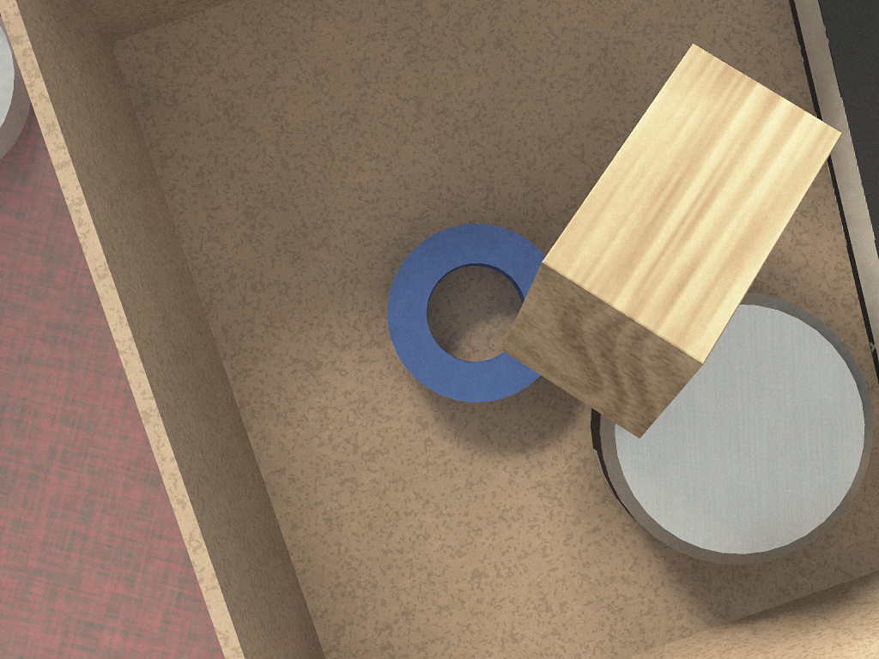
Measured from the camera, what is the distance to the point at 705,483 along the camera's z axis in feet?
1.35

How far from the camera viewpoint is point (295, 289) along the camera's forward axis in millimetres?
448

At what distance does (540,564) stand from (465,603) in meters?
0.03

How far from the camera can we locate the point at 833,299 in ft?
1.47

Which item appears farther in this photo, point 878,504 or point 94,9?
point 878,504

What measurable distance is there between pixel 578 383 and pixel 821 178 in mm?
126

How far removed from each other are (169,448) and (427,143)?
0.529ft

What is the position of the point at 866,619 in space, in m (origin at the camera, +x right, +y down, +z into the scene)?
(0.128, 0.087, 0.401)

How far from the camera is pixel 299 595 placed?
1.439 ft

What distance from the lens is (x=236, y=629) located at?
33.2cm

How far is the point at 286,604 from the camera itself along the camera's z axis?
0.41m

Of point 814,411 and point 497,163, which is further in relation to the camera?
point 497,163

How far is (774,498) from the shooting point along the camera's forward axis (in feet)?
1.35

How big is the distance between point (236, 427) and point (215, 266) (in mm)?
56

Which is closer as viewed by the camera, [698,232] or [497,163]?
[698,232]

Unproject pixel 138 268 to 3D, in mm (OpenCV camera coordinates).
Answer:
(-82, -17, 366)

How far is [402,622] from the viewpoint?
1.468 ft
